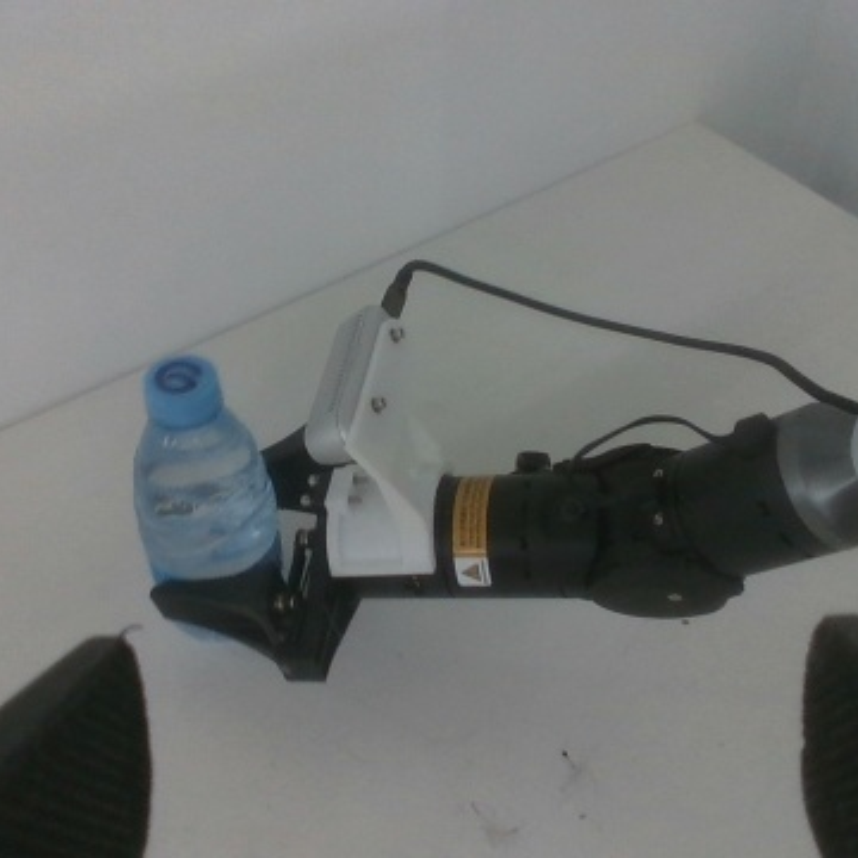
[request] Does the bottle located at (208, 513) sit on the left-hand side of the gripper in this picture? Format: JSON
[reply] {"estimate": true}
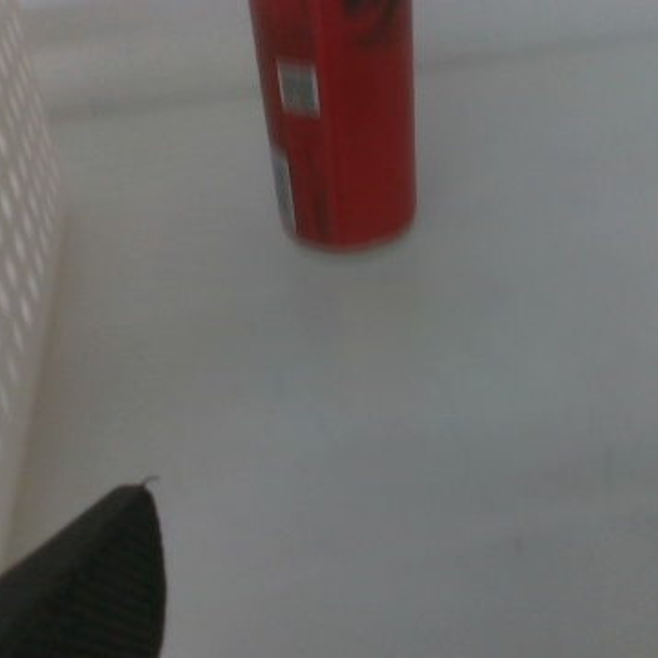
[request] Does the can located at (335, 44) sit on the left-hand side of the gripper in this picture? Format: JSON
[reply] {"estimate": true}
